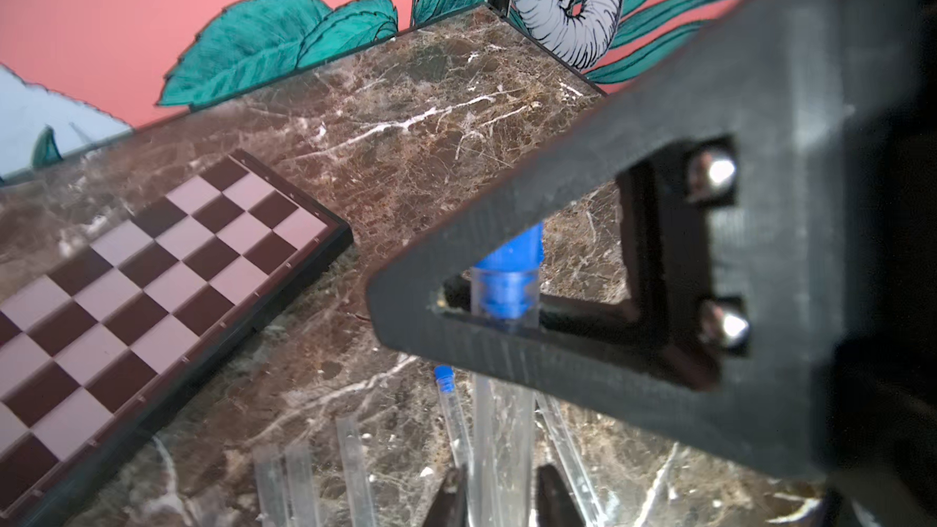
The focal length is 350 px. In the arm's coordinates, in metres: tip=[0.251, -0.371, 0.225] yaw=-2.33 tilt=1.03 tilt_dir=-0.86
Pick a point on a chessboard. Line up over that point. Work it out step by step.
Chessboard: at (117, 330)
Spot straight below the gripper: (456, 501)
Error right in the image ≈ -0.259 m
Error up in the image ≈ 0.103 m
Image right, in the arm's axes = (cos(yaw), sin(yaw)) = (cos(-2.33), sin(-2.33)) = (-0.688, -0.725)
Image up, in the arm's axes = (-sin(yaw), cos(yaw)) = (0.725, -0.688)
Move = error right × image right + error up × image up = -0.259 × (-0.688, -0.725) + 0.103 × (0.725, -0.688) = (0.253, 0.117) m
Target = tip + move = (0.251, -0.371) + (0.253, 0.117) = (0.504, -0.254) m
Distance to move = √(0.253² + 0.117²) = 0.279 m
Lined up before moving (within 0.02 m)? 0.279 ≥ 0.02, so no
